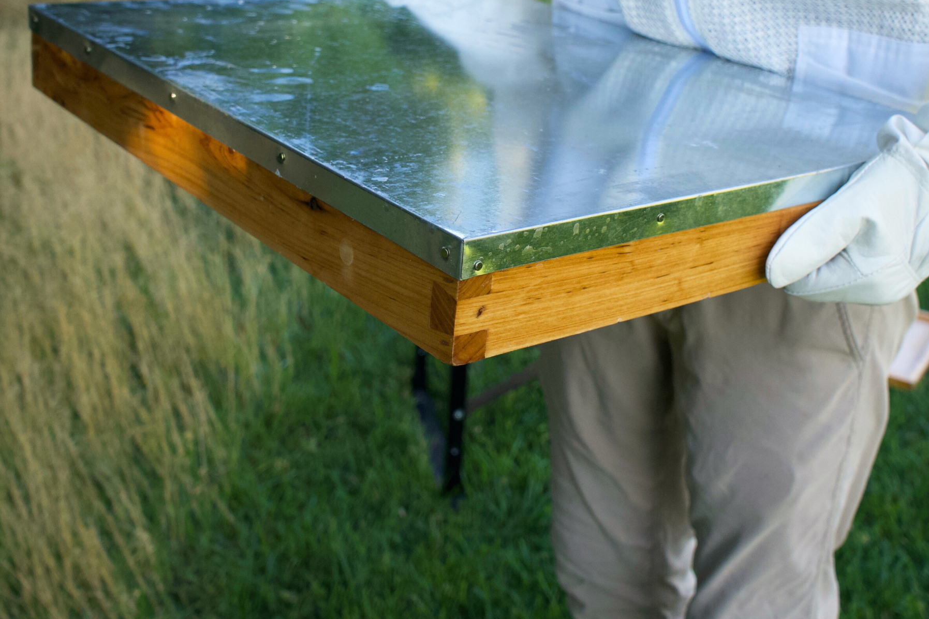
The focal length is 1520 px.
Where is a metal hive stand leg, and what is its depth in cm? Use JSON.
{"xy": [432, 424], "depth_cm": 256.8}
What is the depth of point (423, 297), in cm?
113.1
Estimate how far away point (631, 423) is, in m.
1.727
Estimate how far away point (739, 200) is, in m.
1.193
